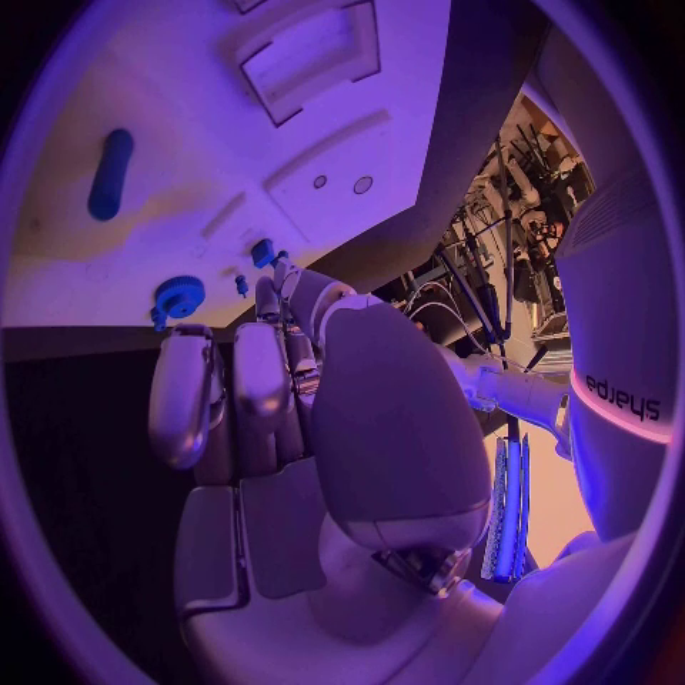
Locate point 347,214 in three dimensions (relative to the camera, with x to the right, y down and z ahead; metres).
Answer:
(0.012, -0.124, 0.213)

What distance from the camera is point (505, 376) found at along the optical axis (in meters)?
0.39

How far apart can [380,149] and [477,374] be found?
1.586 feet

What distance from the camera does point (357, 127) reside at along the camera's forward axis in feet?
0.37

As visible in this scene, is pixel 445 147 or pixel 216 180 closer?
pixel 216 180

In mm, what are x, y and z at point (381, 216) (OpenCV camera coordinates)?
(65, -148, 254)

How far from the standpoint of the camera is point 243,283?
8.21 inches

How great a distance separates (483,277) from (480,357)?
0.34 m

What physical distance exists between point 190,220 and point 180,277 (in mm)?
71

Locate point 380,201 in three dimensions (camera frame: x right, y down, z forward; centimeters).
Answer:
(5.5, -14.4, 21.7)

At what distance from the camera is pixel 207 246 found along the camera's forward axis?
15.2cm

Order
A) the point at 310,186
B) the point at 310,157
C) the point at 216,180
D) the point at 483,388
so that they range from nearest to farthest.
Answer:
the point at 216,180
the point at 310,157
the point at 310,186
the point at 483,388

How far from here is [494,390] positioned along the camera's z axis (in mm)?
395

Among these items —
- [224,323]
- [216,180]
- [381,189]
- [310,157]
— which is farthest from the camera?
[224,323]

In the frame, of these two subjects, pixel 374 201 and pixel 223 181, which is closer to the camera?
pixel 223 181

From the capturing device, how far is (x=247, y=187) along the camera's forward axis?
12.4 cm

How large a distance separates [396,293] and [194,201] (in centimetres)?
170.3

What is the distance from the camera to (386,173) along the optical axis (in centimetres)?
17.2

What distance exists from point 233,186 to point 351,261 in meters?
0.28

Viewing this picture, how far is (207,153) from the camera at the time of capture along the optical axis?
0.08m

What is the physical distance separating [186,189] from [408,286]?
1.48 m

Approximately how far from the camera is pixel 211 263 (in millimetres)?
177

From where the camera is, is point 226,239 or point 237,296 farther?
point 237,296
